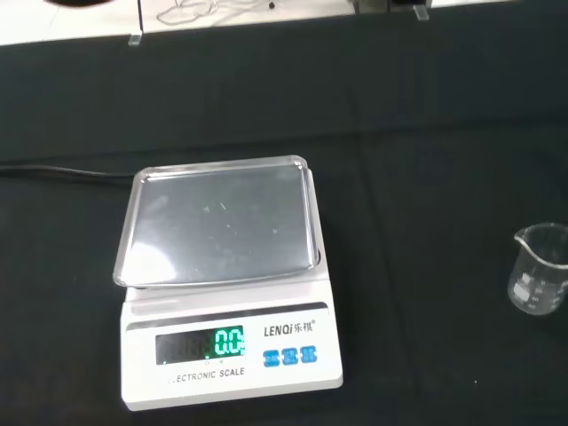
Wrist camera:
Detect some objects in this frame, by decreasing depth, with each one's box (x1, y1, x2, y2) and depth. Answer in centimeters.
- white electronic scale: [114, 156, 343, 410]; 48.7 cm
- clear glass beaker: [509, 223, 568, 315]; 48.5 cm

